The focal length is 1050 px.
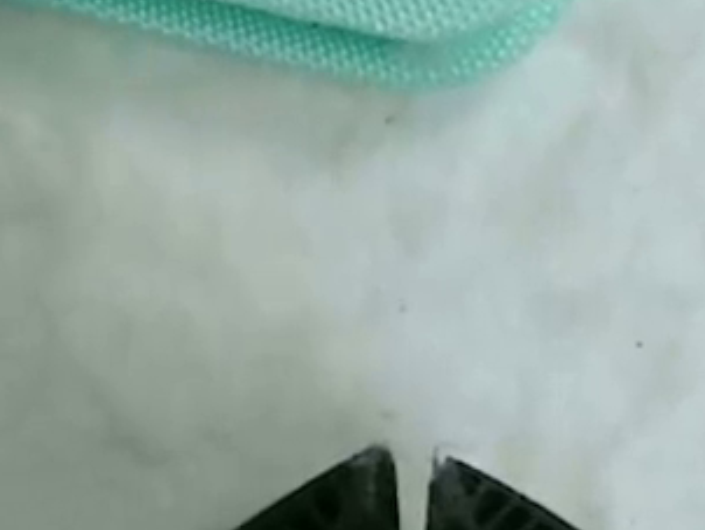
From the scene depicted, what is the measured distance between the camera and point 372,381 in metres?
0.14

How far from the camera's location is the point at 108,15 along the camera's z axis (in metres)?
0.15

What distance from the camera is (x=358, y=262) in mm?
145

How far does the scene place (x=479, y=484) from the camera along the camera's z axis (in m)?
0.12

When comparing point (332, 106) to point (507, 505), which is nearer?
point (507, 505)

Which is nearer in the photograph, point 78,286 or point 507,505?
point 507,505

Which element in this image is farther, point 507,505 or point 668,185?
point 668,185

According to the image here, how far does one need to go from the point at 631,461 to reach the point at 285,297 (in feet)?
0.17

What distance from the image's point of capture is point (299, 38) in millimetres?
144

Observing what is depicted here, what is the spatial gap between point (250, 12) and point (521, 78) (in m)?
0.04

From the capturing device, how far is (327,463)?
0.14 metres

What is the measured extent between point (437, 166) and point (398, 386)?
0.03m

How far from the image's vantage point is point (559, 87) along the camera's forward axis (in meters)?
0.15

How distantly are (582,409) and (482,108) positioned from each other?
0.04 m

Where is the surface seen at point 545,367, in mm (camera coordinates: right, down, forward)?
(26, 14, 140)

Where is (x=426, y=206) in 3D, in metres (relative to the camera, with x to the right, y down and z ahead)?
(0.010, -0.008, 0.146)

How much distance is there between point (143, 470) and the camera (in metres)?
0.14

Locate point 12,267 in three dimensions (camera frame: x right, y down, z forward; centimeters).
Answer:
(-4.5, 0.1, 14.8)

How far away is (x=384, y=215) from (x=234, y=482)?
0.04 m

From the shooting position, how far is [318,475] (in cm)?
12.6

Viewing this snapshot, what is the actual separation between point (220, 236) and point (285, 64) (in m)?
0.03
